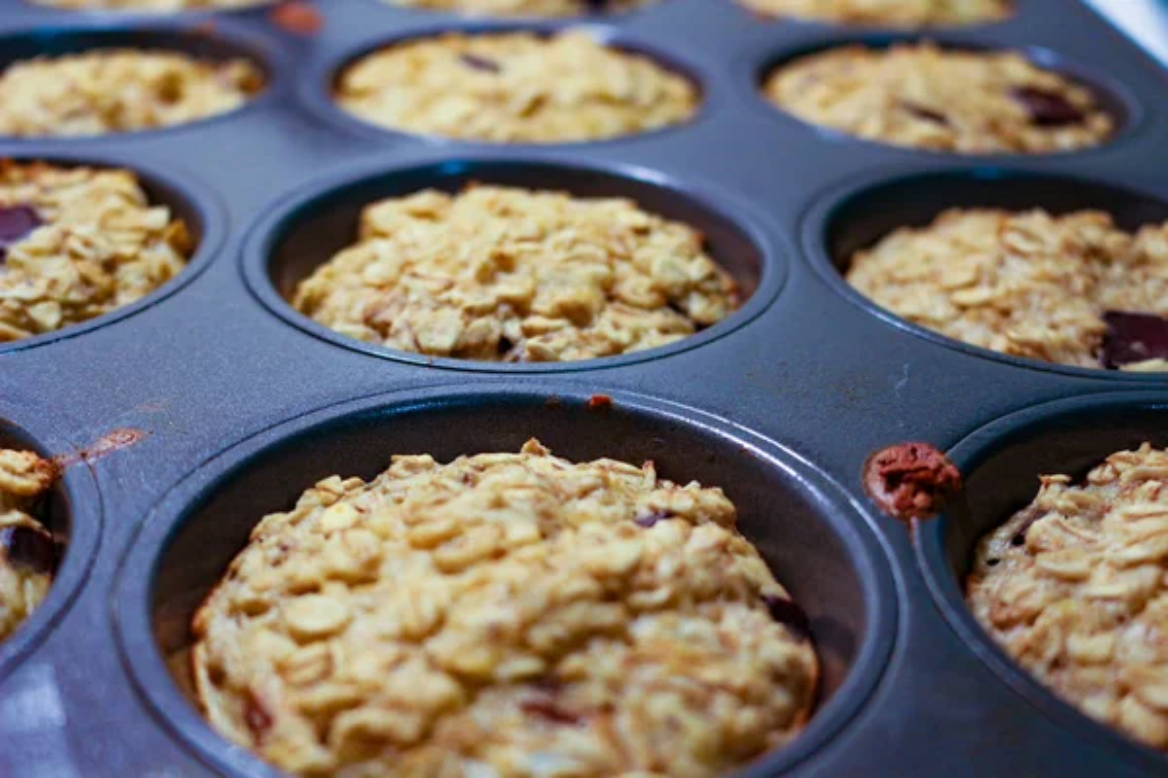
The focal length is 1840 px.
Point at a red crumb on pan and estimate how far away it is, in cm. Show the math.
Pixel: (912, 481)
Opposite edges: (865, 477), (960, 483)
Size in the image = sqrt((960 - 865)**2 + (483 - 477)**2) = 95 px
Physical size ~ 1.1 cm
Distance from the camera = focal length * physical size / size in the image = 1840 * 1.1 / 95 = 21.3 cm
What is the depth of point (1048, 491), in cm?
21.4
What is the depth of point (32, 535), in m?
0.201
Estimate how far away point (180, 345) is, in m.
0.224
